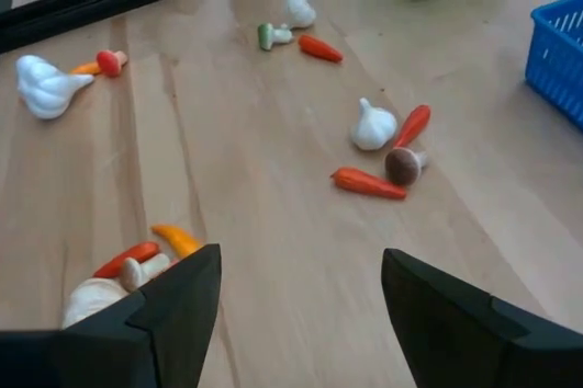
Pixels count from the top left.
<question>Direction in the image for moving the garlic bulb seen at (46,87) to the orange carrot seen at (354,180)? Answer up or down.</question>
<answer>Down.</answer>
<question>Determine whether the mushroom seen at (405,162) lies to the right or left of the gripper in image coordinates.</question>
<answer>Right.</answer>
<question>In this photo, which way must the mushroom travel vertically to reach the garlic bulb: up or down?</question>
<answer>Up.</answer>
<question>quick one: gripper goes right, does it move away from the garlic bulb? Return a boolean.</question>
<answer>True</answer>
